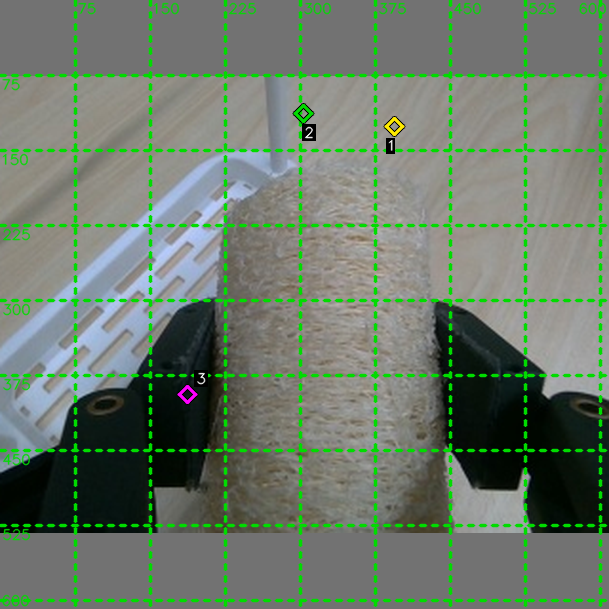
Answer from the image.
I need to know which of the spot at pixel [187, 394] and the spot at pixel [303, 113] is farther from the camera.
the spot at pixel [303, 113]
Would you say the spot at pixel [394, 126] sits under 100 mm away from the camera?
no
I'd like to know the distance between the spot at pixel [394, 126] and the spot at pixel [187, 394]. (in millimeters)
209 mm
